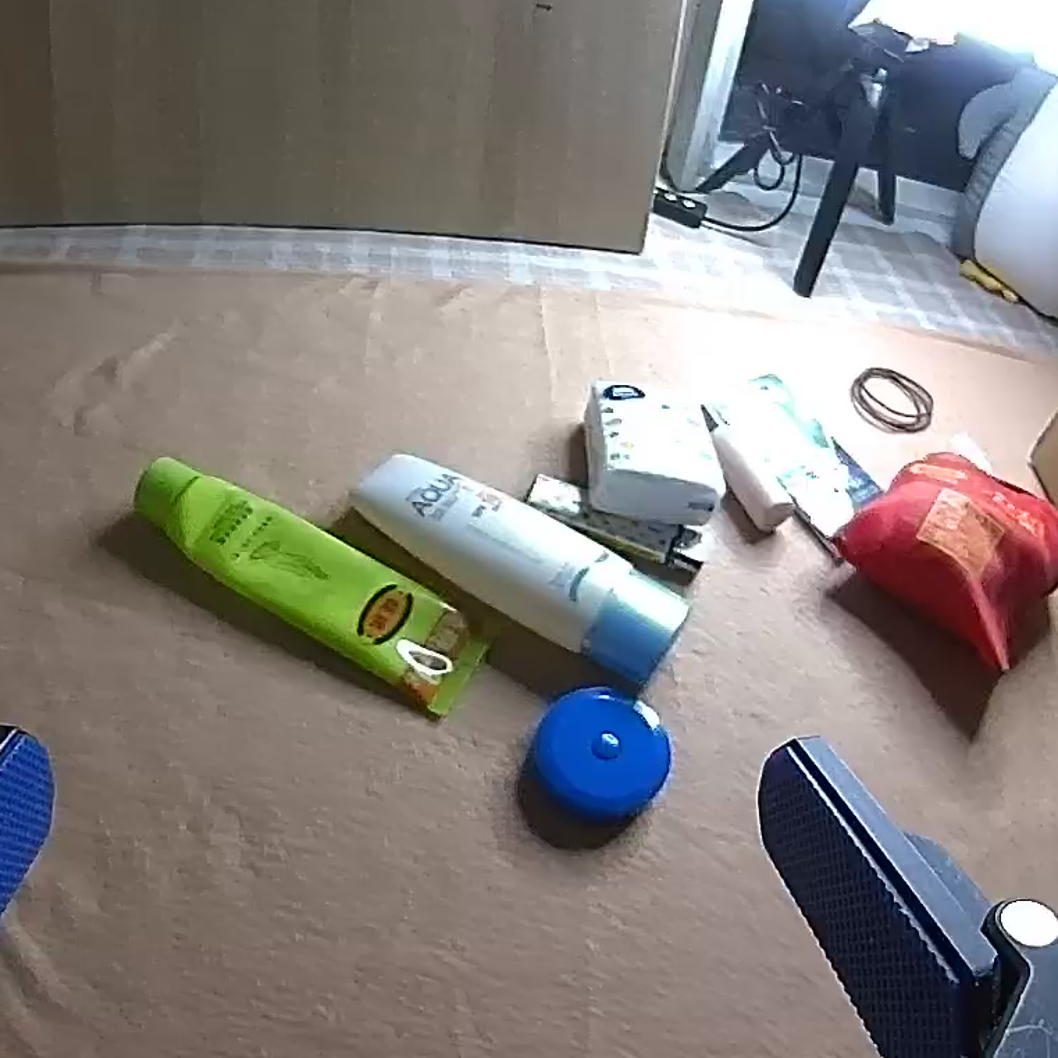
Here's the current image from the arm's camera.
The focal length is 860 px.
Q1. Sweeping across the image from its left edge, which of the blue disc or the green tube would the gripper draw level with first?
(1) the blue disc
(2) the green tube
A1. (2) the green tube

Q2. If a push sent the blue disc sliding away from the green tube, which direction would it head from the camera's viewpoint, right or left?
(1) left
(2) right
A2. (2) right

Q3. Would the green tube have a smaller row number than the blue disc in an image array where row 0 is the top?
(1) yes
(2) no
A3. (1) yes

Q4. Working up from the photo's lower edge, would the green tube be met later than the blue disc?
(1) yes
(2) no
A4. (1) yes

